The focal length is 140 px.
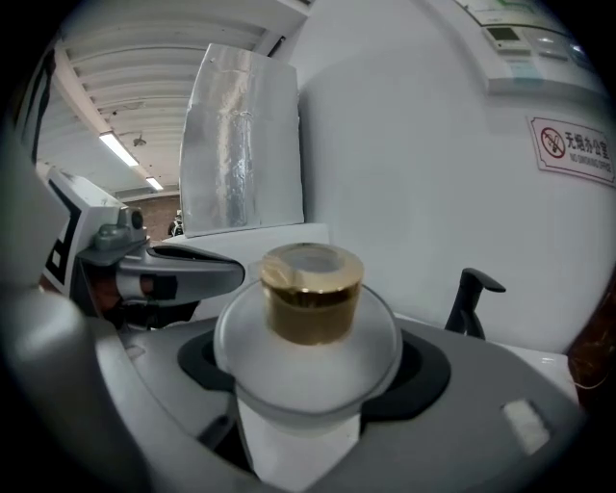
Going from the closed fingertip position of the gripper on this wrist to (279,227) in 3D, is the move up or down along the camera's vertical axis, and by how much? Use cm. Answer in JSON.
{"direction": "up", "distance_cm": 10.0}

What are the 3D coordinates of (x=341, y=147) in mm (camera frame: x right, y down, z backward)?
(97, -300, -394)

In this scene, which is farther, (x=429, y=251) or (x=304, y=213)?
(x=304, y=213)

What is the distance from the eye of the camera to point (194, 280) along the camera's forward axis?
9.1cm

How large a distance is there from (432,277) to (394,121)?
385 millimetres

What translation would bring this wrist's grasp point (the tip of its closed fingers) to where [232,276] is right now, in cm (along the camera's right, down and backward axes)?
(-6.1, -2.5, -1.2)

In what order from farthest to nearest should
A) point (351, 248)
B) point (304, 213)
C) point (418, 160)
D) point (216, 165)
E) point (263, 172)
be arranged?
point (304, 213), point (351, 248), point (263, 172), point (216, 165), point (418, 160)

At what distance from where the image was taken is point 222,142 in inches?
11.46

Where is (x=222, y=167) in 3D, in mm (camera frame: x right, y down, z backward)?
(-215, -194, -304)

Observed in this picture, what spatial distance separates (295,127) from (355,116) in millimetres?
201

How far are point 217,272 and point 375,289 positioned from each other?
395mm

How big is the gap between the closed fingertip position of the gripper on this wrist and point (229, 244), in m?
0.260

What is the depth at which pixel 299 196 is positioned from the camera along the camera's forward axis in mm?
462

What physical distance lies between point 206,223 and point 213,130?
0.241 metres

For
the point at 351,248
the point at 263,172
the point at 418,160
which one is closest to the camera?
the point at 418,160

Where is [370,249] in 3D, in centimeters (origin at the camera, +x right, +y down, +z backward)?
(16.6, 1.3, -38.3)

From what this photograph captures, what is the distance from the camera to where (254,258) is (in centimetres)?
33.2

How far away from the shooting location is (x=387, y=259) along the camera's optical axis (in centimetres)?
34.8

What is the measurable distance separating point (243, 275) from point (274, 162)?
0.380 meters

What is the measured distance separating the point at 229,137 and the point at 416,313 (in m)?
0.656

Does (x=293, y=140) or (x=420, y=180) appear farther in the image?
(x=293, y=140)

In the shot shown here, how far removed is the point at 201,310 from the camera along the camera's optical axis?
25.7 cm

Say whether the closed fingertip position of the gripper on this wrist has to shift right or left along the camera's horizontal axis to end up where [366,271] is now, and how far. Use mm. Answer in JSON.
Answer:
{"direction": "right", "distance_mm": 170}

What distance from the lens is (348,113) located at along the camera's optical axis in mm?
345

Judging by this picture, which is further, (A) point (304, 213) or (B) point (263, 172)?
(A) point (304, 213)

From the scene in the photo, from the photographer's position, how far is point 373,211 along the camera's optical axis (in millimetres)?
359

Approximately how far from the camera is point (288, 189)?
16.98 inches
